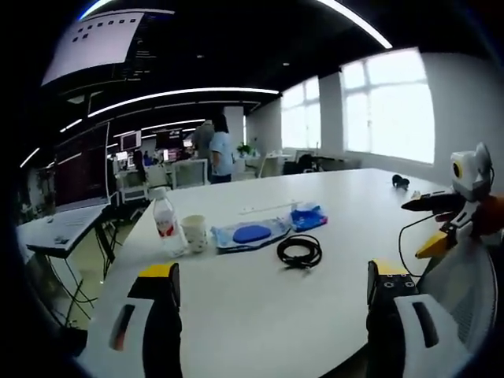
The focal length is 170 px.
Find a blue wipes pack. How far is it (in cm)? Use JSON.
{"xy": [252, 234], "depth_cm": 45.9}
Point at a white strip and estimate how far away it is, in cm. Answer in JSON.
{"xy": [264, 209], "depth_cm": 66.3}
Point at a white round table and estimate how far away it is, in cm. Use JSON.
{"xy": [260, 307], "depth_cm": 23.6}
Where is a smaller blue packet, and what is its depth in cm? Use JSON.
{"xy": [308, 216], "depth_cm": 54.7}
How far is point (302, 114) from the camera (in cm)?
375.4
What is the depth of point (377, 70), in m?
1.746
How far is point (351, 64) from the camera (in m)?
2.131
